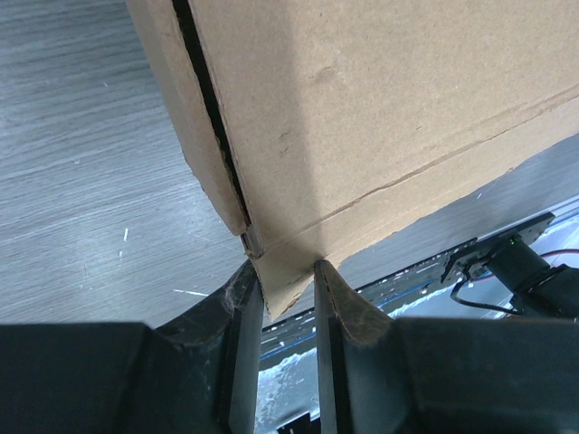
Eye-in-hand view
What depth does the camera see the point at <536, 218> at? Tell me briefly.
Somewhere near 20.6 in.

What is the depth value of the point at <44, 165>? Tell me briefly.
About 6.5 in from the camera.

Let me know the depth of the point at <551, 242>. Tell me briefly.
26.0 in.

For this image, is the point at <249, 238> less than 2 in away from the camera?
No

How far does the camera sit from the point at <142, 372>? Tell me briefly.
It's roughly 1.5 in from the lens.

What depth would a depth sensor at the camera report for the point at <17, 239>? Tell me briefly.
About 7.3 in from the camera.

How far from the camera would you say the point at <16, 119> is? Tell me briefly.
The point at <16, 119> sits about 5.8 in away.

